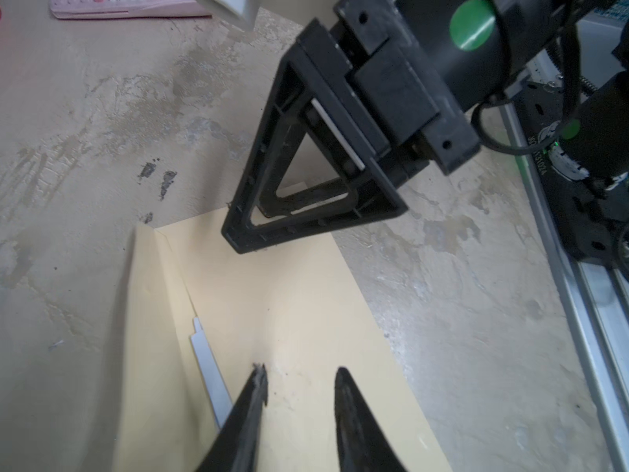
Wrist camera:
**Let me check the distance from the spot at pixel 390,236 to the spot at pixel 352,159. In cm, please. Leave out the unit.**
10.9

**Let me check the distance from the spot at pixel 256,413 to the spot at pixel 593,436. In cm, please. Leave out the unit.**
20.6

**Let me check the distance from the spot at pixel 571,176 to the spot at pixel 438,360. In cm, please. Leave out the unit.**
20.0

